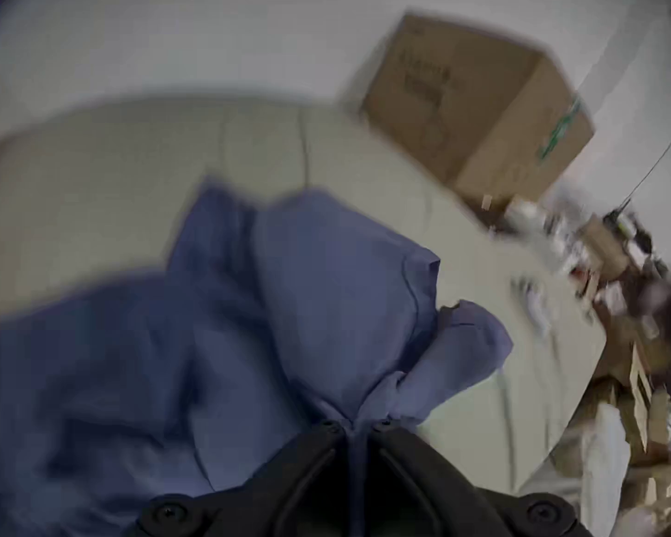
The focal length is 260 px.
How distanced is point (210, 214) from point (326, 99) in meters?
0.634

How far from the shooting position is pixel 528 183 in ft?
2.300

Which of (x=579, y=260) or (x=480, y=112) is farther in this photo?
(x=579, y=260)

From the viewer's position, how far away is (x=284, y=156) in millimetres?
379

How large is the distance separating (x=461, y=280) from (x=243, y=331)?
0.286 metres

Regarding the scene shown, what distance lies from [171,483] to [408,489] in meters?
0.145

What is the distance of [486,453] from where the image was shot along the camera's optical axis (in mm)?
180

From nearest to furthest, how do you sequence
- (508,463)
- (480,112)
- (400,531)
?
1. (400,531)
2. (508,463)
3. (480,112)

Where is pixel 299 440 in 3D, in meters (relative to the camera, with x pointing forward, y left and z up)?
(0.077, 0.013, -0.058)

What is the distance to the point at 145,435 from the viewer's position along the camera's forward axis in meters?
0.114

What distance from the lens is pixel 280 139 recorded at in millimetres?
415

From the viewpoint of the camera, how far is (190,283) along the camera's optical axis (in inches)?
7.55

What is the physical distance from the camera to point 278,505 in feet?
0.146

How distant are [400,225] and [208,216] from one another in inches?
9.66

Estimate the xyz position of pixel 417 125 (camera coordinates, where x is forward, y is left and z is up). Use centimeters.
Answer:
(70.5, -23.8, 44.0)

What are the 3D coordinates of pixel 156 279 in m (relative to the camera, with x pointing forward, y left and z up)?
(0.183, 0.145, -0.005)

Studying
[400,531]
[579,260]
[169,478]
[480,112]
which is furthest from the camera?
[579,260]

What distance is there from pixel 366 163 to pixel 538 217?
61.1 cm

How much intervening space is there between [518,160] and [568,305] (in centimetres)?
43.2

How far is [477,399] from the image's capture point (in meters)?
0.217

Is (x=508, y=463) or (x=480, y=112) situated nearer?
(x=508, y=463)

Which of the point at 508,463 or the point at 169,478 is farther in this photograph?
the point at 508,463

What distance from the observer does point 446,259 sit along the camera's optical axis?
34.9 cm
